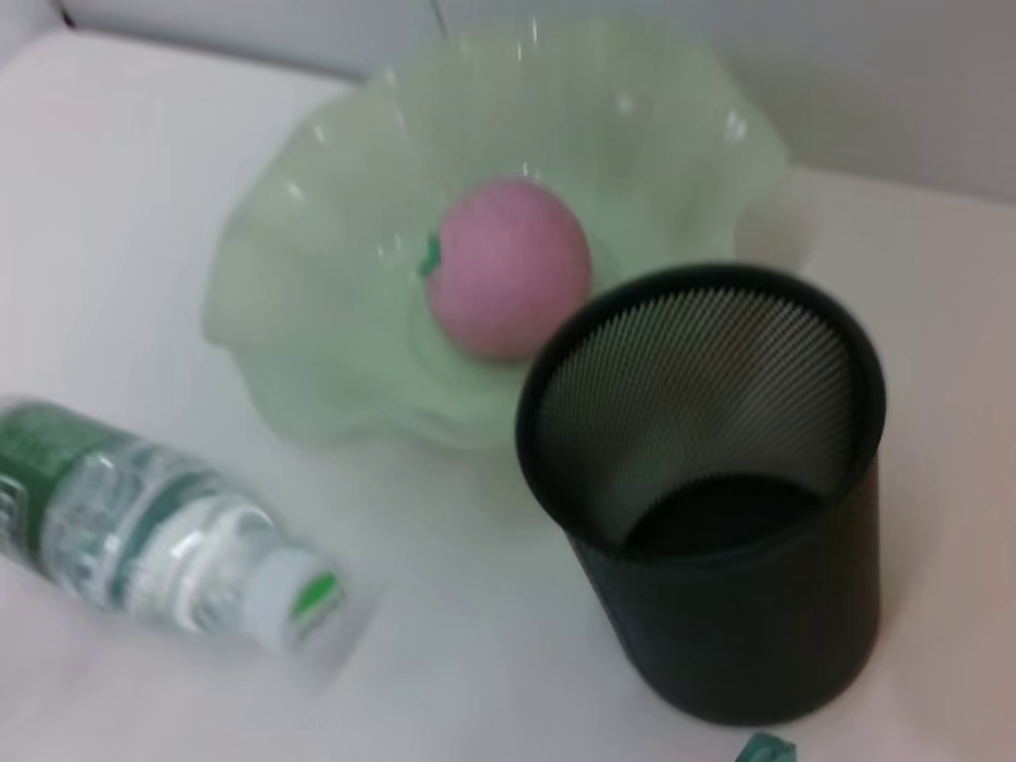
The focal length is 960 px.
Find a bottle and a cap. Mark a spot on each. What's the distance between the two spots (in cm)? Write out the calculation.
Bottle: at (118, 516), depth: about 32.0 cm
Cap: at (294, 588), depth: about 29.9 cm
Offset across the image: about 6.6 cm
Depth offset = 32.0 - 29.9 = 2.1 cm
Total distance = sqrt(offset across the image^2 + depth offset^2) = sqrt(6.6^2 + 2.1^2) = 6.9 cm
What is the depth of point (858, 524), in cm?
21.4
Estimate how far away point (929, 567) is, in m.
0.29
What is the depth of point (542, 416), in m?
0.24
